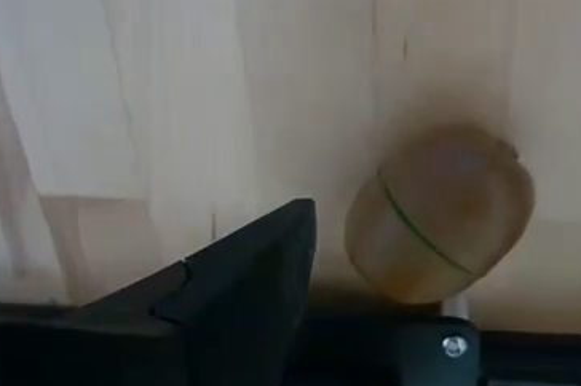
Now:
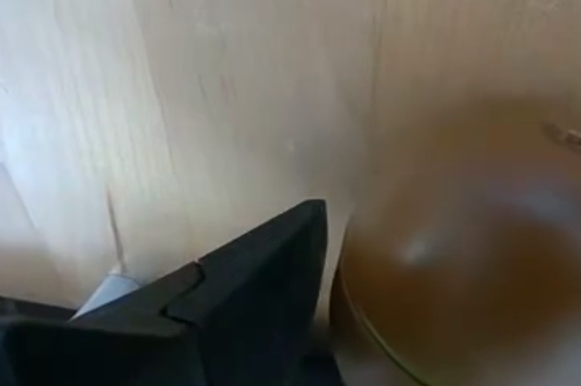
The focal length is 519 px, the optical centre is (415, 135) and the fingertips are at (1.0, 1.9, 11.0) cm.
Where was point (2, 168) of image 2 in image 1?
[145, 203]
